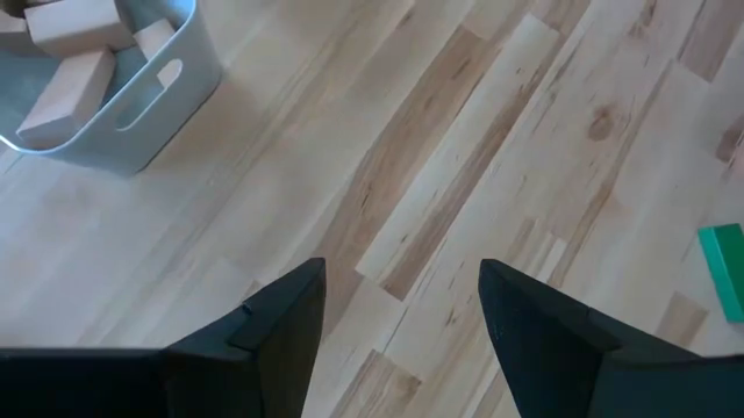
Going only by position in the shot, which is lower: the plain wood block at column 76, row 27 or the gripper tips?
the gripper tips
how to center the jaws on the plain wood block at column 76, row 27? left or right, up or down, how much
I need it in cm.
23 cm left / 9 cm up
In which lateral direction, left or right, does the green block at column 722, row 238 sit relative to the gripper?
right
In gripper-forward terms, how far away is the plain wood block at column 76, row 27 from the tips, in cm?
21 cm
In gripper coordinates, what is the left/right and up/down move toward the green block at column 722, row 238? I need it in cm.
27 cm right / 7 cm down
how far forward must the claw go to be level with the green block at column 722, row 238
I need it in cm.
18 cm
